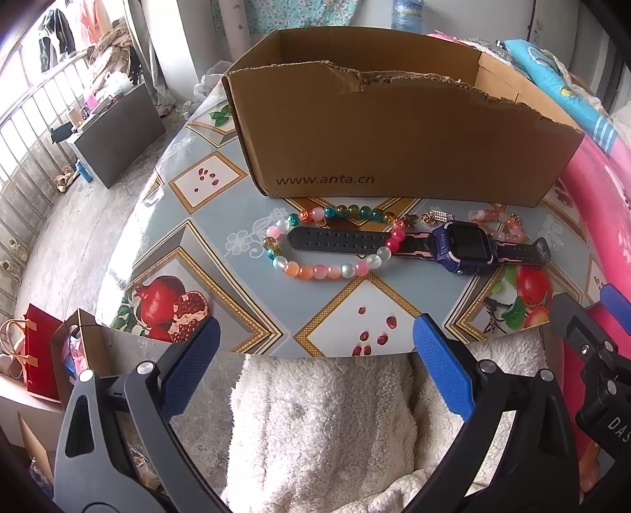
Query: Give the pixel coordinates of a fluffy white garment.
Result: (323, 426)
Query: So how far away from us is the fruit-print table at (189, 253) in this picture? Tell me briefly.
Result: The fruit-print table at (189, 253) sits 17.8 centimetres from the camera.
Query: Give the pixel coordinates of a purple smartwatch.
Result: (462, 247)
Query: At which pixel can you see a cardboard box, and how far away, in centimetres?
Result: (394, 146), 14.9 centimetres
